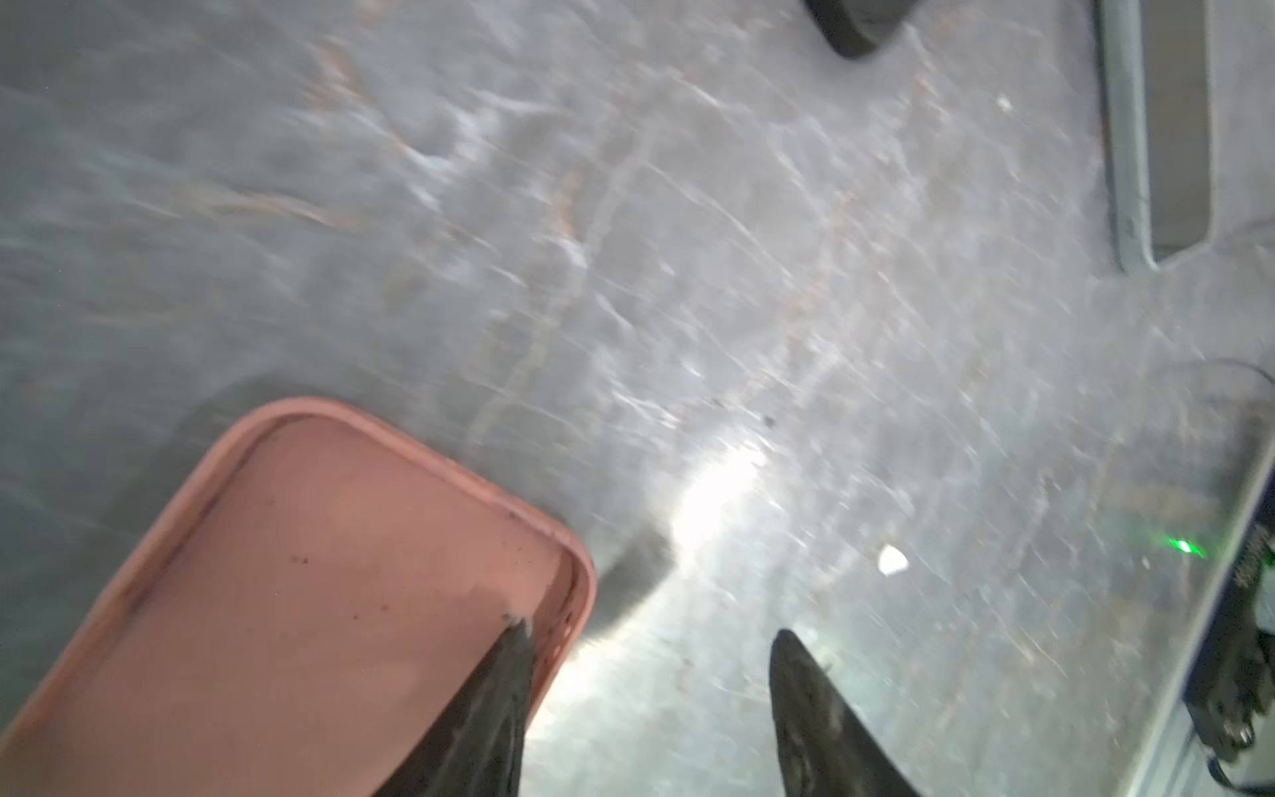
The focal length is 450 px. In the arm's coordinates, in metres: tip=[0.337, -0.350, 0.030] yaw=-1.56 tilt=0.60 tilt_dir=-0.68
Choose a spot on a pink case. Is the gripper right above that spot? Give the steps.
Pink case: at (310, 552)
Spot straight below the gripper: (617, 609)
Offset right in the image ≈ -0.063 m
Offset up in the image ≈ 0.023 m
Image right, in the arm's axes = (cos(yaw), sin(yaw)) = (cos(-1.56), sin(-1.56)) = (0.011, -1.000)
Image up, in the arm's axes = (-sin(yaw), cos(yaw)) = (1.000, 0.011)
Move = offset right * image right + offset up * image up = -0.063 * (0.011, -1.000) + 0.023 * (1.000, 0.011) = (0.022, 0.063) m
New position = tip + move = (0.337, -0.350) + (0.022, 0.063) = (0.359, -0.287) m
Distance to move = sqrt(0.022^2 + 0.063^2) = 0.067 m
Lined up (within 0.02 m)? 0.067 >= 0.02, so no
